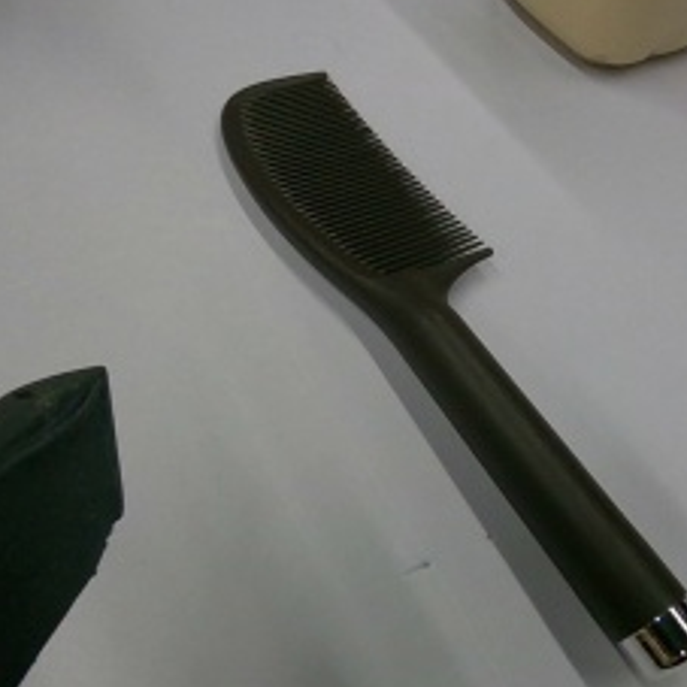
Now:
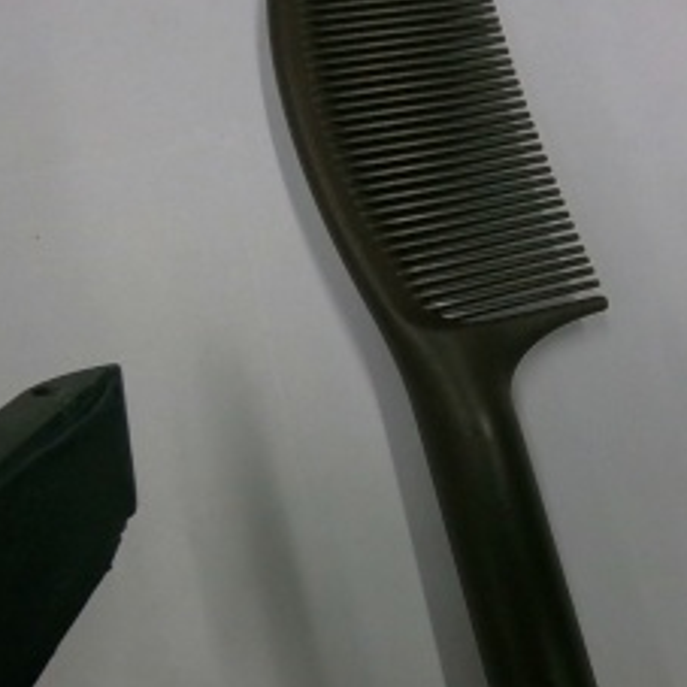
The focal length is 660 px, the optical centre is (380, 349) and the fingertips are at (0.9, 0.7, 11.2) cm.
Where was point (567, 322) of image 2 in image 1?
[472, 264]
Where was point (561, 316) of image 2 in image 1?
[467, 261]
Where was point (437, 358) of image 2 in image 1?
[390, 290]
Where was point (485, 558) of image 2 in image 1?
[467, 395]
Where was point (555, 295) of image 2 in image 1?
[457, 251]
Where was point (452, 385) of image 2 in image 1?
[405, 301]
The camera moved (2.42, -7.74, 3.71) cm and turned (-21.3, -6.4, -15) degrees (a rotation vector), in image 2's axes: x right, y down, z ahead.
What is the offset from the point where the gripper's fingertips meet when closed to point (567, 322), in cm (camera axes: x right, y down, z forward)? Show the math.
Same point in image 1: (472, 264)
Lens distortion: small
Without the rotation = (472, 264) rotated by (21.3, 6.4, 15) degrees = (622, 29)
Parallax in y = 29 - 322 = -293 px
Pixels from centre = 29 - 349 = -320 px
Depth = (focal length * move down - pixels from centre * move ahead) / parallax = (660 * (-7.74) - (-320) * 3.71) / (-293) = (-5108.4 - (-1187.2)) / (-293) = -3921.2 / (-293) = 13.4 cm
Right of the camera = (x - centre x) * depth / focal length = (567 - 380) * 13.4 / 660 = 3.8 cm
Down from the camera = (y - centre y) * depth / focal length = (322 - 349) * 13.4 / 660 = -0.5 cm
From the fingertips = (right, down, depth) - fingertips = (3.8, -0.5, 13.4) - (0.9, 0.7, 11.2) = (2.9, -1.2, 2.2) cm
Between the fingers? no
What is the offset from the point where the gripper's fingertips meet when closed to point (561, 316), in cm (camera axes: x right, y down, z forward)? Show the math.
Same point in image 1: (467, 261)
Lens distortion: small
Without the rotation = (467, 261) rotated by (21.3, 6.4, 15) degrees = (618, 24)
Parallax in y = 24 - 316 = -292 px
Pixels from centre = 24 - 349 = -325 px
Depth = (focal length * move down - pixels from centre * move ahead) / parallax = (660 * (-7.74) - (-325) * 3.71) / (-292) = (-5108.4 - (-1205.75)) / (-292) = -3902.65 / (-292) = 13.4 cm
Right of the camera = (x - centre x) * depth / focal length = (561 - 380) * 13.4 / 660 = 3.7 cm
Down from the camera = (y - centre y) * depth / focal length = (316 - 349) * 13.4 / 660 = -0.7 cm
From the fingertips = (right, down, depth) - fingertips = (3.7, -0.7, 13.4) - (0.9, 0.7, 11.2) = (2.8, -1.4, 2.2) cm
Between the fingers? no
